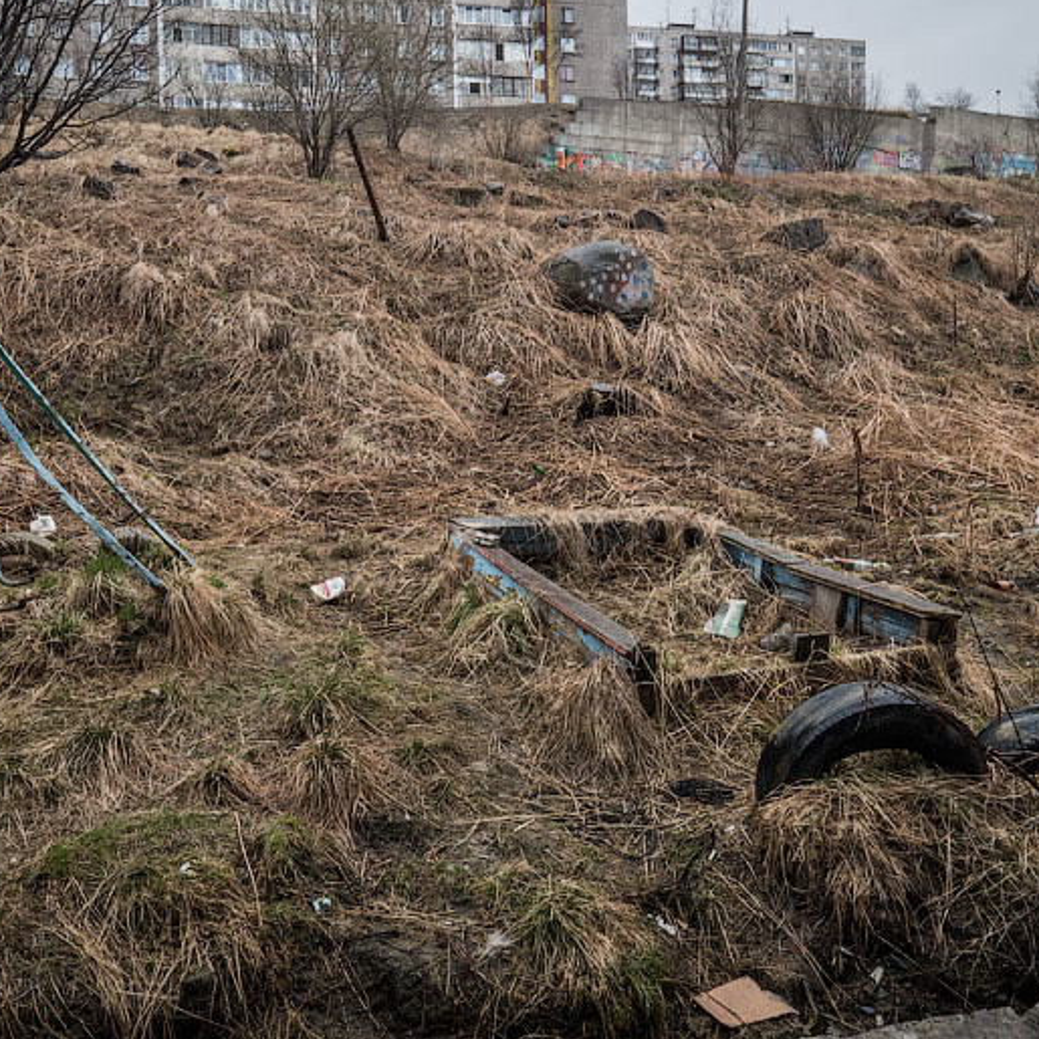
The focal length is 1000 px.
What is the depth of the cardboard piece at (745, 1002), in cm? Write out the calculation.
Edge pixels: (695, 999), (796, 1013)
Physical size ≈ 21.2 cm
Size in pixels = sqrt((796 - 695)^2 + (1013 - 999)^2) = 102 px
Distance = focal length * physical size / size in pixels = 1000 * 21.2 / 102 = 207.8 cm
